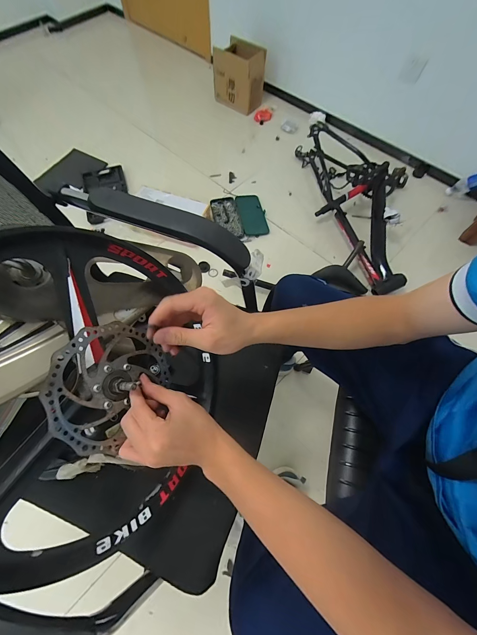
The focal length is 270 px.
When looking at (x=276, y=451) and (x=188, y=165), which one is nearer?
(x=276, y=451)

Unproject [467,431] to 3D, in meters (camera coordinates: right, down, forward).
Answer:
(0.313, 0.158, 0.380)

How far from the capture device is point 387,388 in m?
0.535

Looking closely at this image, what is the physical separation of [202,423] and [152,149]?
168.2cm

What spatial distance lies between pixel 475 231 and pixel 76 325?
150.8cm

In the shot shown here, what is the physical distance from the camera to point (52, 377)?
0.264 metres

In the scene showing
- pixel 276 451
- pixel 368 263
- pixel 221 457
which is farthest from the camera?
pixel 368 263

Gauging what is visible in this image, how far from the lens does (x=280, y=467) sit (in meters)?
0.819

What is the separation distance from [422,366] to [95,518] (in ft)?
2.066

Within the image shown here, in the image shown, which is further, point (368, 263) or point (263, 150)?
point (263, 150)

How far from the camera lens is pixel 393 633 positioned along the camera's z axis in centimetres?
19.8

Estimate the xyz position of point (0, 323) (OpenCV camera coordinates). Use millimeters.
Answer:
(-340, 9, 359)

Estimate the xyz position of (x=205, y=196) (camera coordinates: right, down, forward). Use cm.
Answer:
(-19.5, -67.6, 149.3)

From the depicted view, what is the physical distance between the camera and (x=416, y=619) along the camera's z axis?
0.661 ft

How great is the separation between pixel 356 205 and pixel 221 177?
27.41 inches

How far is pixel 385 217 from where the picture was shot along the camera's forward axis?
114.7cm

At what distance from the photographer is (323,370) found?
0.576 metres

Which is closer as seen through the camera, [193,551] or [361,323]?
[361,323]

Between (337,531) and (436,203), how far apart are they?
1584 mm

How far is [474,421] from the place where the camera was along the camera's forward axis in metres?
0.375

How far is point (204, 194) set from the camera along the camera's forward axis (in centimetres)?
148.3

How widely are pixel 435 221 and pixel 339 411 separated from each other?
4.289 feet

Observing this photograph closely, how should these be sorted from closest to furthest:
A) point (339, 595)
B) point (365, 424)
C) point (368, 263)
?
point (339, 595) → point (365, 424) → point (368, 263)
